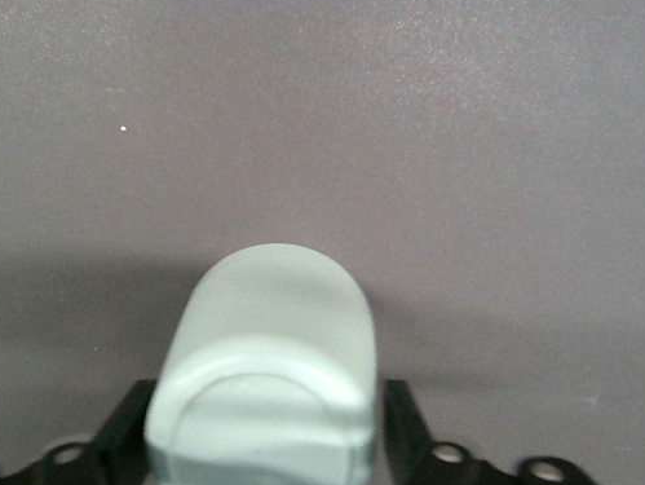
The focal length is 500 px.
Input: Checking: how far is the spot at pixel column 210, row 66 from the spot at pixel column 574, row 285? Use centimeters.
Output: 16.6 centimeters
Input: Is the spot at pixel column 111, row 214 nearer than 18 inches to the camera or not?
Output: yes
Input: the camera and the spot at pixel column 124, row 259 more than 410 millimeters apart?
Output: no
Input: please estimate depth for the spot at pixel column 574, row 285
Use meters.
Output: 0.204 meters
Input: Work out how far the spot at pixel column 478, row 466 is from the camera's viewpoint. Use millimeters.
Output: 111 millimeters
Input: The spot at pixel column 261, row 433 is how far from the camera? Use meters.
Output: 0.112 meters
